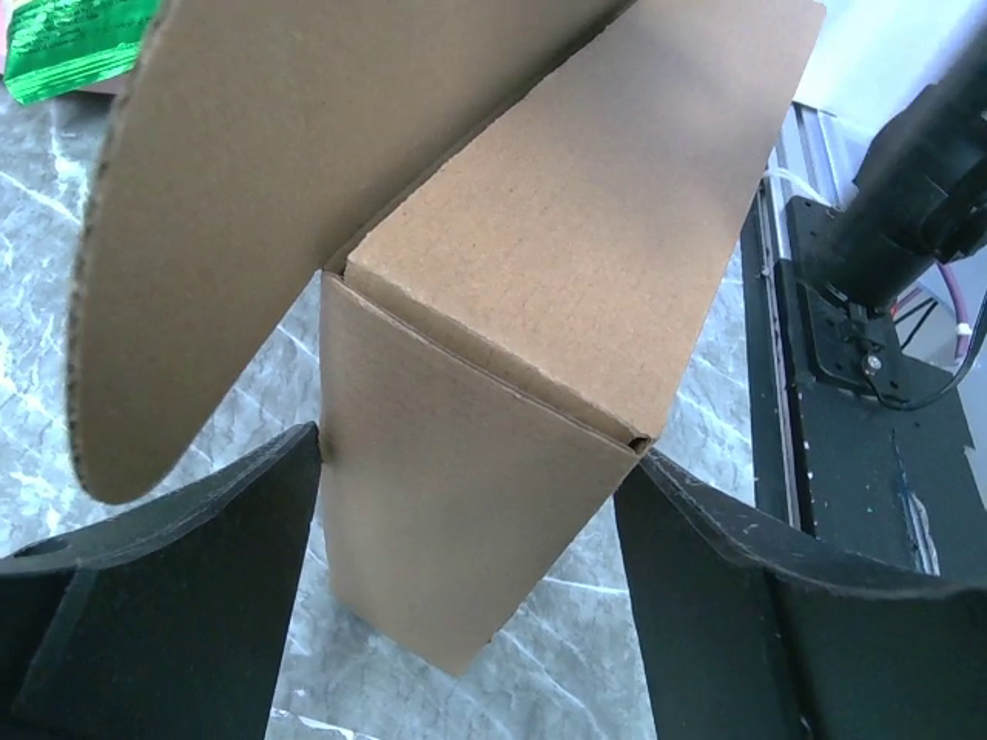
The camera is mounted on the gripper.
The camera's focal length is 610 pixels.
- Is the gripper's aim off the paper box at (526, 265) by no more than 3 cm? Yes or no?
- no
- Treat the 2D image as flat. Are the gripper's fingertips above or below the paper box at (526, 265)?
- below
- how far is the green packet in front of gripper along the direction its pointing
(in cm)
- 26.4 cm
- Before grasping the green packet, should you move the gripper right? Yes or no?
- no
